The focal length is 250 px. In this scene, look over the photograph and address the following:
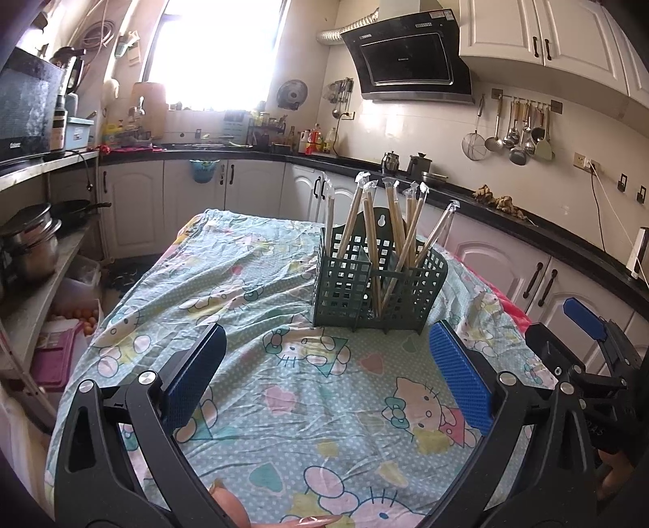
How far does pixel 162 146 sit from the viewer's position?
140.5cm

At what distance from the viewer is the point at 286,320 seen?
335 millimetres

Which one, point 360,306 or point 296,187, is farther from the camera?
point 296,187

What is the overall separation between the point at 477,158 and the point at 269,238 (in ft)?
3.985

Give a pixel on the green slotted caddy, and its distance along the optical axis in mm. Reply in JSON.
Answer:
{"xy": [375, 280], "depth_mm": 321}

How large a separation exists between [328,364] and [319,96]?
2425 millimetres

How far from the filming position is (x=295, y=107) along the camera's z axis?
1.960 metres

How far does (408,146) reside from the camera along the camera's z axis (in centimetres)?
146.9

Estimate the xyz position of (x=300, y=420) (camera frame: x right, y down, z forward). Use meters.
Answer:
(-0.022, 0.152, 0.200)

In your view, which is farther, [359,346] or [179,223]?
[179,223]

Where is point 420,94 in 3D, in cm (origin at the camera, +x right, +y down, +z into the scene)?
(59.9, -102.8, 123.3)

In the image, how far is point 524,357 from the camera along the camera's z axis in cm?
30.5

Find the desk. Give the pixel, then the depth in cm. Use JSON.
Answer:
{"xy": [283, 426], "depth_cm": 19.1}

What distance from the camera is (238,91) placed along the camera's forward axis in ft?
5.492

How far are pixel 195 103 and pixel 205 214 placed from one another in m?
1.570

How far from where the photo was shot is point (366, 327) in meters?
0.349

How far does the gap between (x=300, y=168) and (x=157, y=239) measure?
101.1cm

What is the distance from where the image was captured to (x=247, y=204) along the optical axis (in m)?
1.588

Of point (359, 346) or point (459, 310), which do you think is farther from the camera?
point (459, 310)
